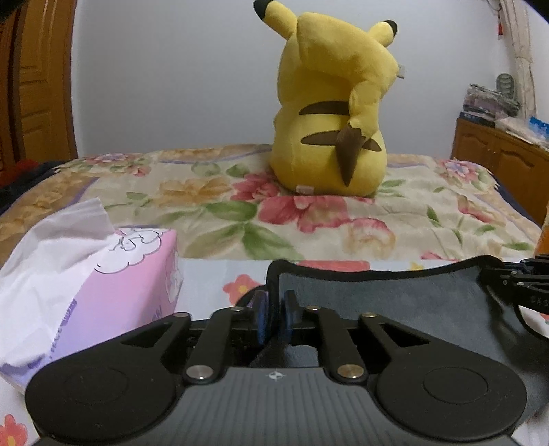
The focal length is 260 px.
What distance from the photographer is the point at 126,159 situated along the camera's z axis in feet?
1.879

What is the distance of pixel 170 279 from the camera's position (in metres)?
0.178

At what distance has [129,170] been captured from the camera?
20.00 inches

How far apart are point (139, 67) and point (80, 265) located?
1.477 meters

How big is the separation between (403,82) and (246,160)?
4.255ft

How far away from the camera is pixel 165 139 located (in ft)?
4.243

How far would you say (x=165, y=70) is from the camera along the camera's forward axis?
107.7cm

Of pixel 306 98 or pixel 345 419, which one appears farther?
pixel 306 98

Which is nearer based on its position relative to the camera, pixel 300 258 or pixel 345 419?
pixel 345 419

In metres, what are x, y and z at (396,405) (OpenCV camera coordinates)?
(0.027, 0.038, 0.044)

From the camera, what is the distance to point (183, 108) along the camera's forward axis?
1.216 metres

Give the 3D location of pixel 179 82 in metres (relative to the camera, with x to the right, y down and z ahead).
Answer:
(-0.535, -0.844, 1.130)

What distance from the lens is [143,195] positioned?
1.404 ft

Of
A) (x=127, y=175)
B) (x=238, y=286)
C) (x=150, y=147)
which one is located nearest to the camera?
(x=238, y=286)

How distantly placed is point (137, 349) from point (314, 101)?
45.3cm

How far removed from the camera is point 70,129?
107.2cm

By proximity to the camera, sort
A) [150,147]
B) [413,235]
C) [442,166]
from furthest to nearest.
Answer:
[150,147] > [442,166] > [413,235]

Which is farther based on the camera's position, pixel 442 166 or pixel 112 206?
pixel 442 166

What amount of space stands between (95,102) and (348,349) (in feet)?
5.688

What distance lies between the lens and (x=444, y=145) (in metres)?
1.435

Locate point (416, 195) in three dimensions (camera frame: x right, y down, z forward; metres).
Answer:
(0.304, -0.092, 0.496)

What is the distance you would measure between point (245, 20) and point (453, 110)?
1.441 m

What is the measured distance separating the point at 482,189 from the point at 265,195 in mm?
714
